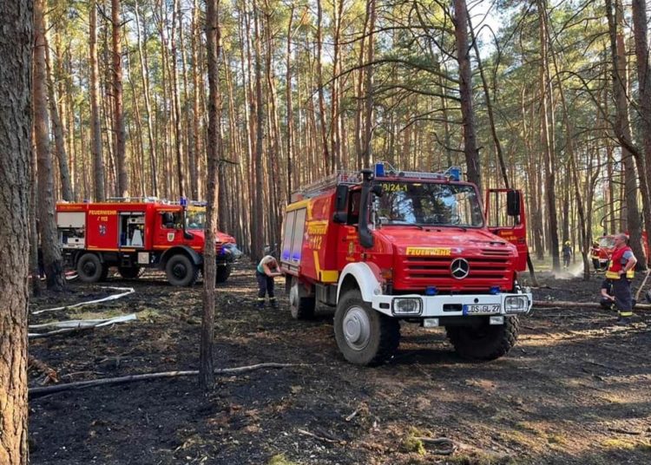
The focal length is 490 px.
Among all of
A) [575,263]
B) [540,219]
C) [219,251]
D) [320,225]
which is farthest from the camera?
[540,219]

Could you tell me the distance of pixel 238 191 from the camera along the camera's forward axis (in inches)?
1362

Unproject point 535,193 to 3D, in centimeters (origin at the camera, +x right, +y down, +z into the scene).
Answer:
(1479, -279, 3453)

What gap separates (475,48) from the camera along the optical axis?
9.68 meters

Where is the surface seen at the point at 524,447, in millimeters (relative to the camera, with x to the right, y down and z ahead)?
(1567, 1690, 3850)

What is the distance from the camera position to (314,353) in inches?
271

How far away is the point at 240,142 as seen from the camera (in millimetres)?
35719

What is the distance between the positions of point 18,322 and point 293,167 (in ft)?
114

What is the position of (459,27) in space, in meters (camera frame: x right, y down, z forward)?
(2.74, -4.19, 9.99)

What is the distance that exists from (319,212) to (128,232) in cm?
1009

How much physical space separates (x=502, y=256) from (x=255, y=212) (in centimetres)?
1564

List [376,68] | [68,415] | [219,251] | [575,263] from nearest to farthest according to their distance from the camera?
[68,415] < [219,251] < [376,68] < [575,263]

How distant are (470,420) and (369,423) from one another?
0.94 metres

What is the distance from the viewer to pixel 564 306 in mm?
10305

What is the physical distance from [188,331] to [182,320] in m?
1.16

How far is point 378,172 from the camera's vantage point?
22.6 feet

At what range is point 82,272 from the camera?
54.3 feet

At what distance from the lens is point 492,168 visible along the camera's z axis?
3975cm

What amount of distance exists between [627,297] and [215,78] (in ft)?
27.4

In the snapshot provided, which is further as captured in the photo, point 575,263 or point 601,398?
point 575,263

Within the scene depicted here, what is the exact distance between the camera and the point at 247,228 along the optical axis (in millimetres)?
36562

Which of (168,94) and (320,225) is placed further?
(168,94)

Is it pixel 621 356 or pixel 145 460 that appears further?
pixel 621 356
